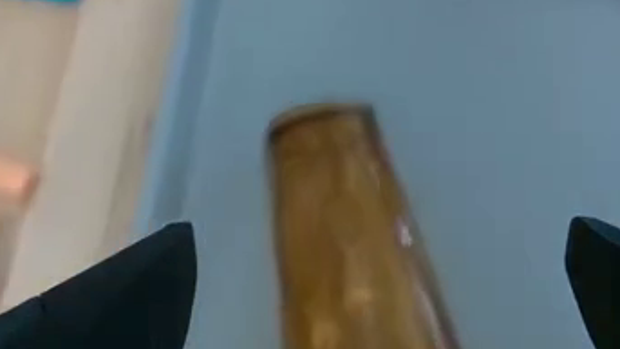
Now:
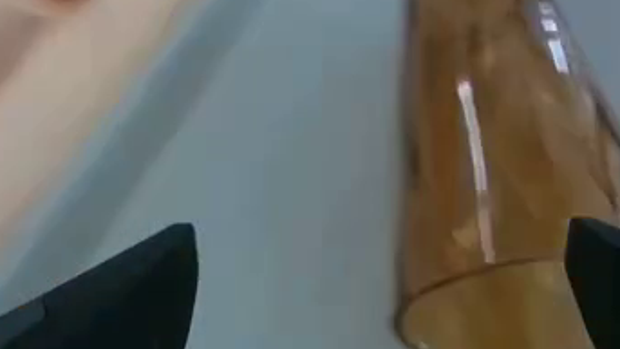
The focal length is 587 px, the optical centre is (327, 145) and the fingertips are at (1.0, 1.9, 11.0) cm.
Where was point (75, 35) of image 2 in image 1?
[40, 230]
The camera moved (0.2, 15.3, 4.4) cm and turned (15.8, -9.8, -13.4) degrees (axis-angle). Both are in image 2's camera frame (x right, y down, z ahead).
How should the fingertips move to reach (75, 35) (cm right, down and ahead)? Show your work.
Match in image 1: (40, 230)
Lens distortion: small
Without the rotation = (40, 230) rotated by (-15.8, 9.8, 13.4) degrees = (112, 333)
Shift in y = 333 − 35 = 298 px
Pixels from centre = 333 − 145 = 188 px
Depth = (focal length × move down − pixels from centre × move ahead) / shift = (587 × 15.3 − 188 × 4.4) / 298 = (8981.1 − 827.2) / 298 = 8153.9 / 298 = 27.4 cm
Right of the camera = (x − centre x) × depth / focal length = (75 − 327) × 27.4 / 587 = -11.8 cm
Down from the camera = (y − centre y) × depth / focal length = (35 − 145) × 27.4 / 587 = -5.1 cm
From the fingertips = (right, down, depth) − fingertips = (-11.8, -5.1, 27.4) − (1.0, 1.9, 11.0) = (-12.8, -7.0, 16.4) cm
Would the fingertips close on that exact spot? no
